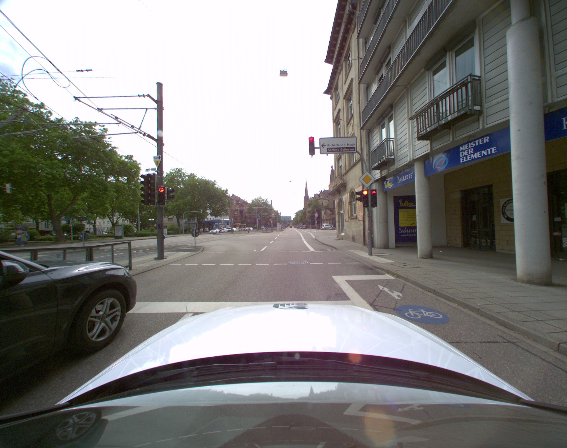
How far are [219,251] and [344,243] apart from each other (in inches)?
350

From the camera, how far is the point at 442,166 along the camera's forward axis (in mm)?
7344

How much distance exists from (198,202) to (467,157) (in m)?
70.8

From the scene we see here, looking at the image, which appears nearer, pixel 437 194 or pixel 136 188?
pixel 437 194

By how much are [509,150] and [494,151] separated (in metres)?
1.00

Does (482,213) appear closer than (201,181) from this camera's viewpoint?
Yes

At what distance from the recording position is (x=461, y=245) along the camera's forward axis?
11087mm

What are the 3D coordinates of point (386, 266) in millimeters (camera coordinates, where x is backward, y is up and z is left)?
(-7037, -1420, -3276)

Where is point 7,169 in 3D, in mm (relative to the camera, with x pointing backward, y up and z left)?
(-21894, 5412, 28894)

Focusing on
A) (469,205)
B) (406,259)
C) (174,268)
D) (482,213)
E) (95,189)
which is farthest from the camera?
(95,189)

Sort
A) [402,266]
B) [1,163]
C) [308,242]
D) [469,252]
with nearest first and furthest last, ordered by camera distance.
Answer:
[402,266]
[469,252]
[308,242]
[1,163]

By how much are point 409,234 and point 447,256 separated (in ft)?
13.0

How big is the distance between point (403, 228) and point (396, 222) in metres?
0.50

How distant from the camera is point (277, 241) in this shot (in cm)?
2086

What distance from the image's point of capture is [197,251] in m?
12.2

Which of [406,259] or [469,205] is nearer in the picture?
[406,259]

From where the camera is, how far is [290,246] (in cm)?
1504

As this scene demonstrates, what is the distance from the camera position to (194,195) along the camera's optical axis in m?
76.7

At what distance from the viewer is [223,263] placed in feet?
27.0

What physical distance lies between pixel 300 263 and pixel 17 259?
6.93m

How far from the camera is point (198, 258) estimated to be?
380 inches

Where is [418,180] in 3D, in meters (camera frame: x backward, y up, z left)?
(-8.47, 1.68, -5.22)

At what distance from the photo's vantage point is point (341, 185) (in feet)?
57.8
